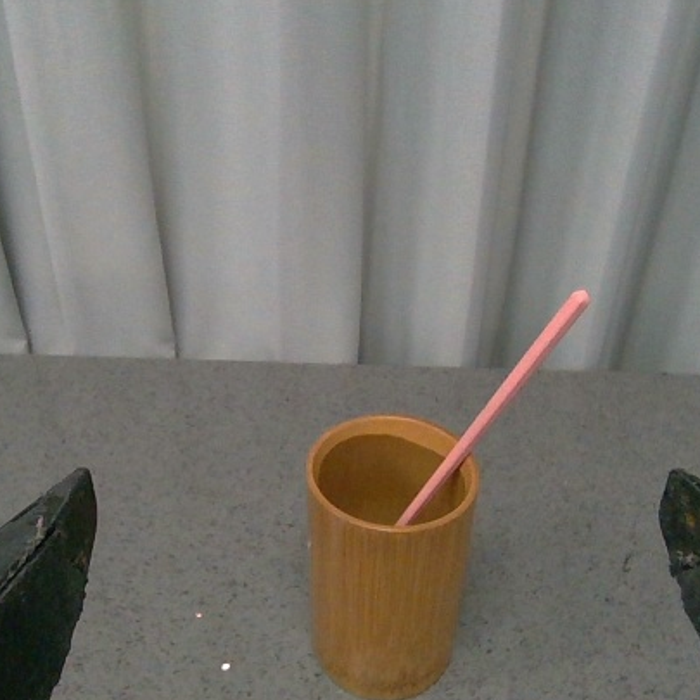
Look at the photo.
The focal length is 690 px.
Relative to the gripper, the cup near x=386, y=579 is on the right.
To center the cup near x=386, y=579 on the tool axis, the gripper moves 2.7cm right and 18.3cm down.
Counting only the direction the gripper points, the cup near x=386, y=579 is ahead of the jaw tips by 13.8cm.
